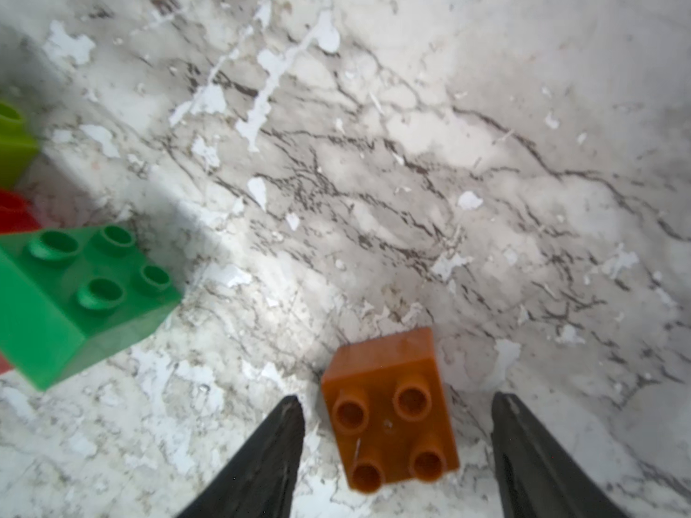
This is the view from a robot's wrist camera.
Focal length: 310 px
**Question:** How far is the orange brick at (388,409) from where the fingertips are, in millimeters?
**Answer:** Looks like 15 millimeters.

